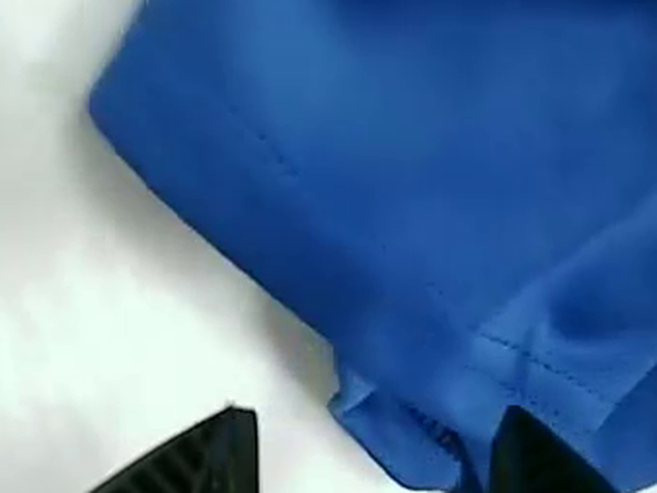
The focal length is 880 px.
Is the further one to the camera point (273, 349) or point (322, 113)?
point (273, 349)

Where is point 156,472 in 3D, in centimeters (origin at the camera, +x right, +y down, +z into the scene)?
(-2.2, 2.9, 11.3)

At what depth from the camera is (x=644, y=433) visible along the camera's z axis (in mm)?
175

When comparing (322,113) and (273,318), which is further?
(273,318)

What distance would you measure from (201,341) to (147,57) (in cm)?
6.2

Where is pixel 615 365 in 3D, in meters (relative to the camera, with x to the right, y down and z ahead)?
(0.053, 0.022, 0.163)

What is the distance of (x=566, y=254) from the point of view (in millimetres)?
154

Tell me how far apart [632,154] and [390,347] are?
52 millimetres

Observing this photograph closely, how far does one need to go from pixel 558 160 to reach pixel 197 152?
60 millimetres

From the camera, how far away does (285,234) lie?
0.138 m

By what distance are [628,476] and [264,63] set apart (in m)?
0.110

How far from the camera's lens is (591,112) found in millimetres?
147

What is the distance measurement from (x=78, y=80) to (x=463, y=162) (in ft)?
0.219

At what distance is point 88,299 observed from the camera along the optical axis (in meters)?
0.167

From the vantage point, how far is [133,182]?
0.160 meters

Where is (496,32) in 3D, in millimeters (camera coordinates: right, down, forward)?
(26, -33, 139)

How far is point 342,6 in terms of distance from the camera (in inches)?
5.20

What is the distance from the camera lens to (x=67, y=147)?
6.16 inches

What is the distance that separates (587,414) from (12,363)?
0.111 metres

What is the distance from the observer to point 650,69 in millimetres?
145

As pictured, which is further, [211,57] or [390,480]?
[390,480]
